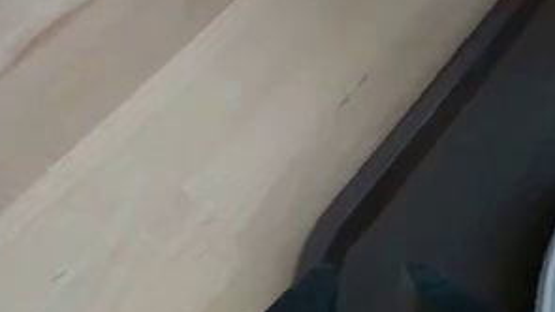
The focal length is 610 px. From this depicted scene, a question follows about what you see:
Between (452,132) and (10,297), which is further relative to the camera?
(452,132)

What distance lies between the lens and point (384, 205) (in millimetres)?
285

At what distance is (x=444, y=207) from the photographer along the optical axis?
0.949ft

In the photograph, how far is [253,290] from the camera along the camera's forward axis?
0.890 feet

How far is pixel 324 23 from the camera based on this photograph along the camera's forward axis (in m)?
0.314

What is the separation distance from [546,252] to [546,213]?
0.115 feet

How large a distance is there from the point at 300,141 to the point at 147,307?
4.08 inches

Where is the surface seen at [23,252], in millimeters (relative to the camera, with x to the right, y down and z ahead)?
(-110, 42, 263)

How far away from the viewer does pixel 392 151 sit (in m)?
0.284

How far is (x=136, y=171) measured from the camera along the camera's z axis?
0.918 ft

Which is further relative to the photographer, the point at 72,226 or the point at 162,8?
the point at 162,8

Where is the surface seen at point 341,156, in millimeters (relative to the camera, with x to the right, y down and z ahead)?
(31, 1, 295)

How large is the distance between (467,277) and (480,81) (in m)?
0.099

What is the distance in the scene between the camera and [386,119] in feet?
0.996

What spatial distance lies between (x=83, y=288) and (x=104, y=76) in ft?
0.325

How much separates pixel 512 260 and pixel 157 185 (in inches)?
6.76

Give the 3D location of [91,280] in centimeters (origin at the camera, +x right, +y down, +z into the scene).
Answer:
(-8.1, 5.4, 26.3)

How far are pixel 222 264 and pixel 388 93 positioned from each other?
0.119 metres

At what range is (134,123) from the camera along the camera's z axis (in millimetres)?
286

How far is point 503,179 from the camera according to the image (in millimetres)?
297

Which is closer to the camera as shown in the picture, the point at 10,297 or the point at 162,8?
the point at 10,297
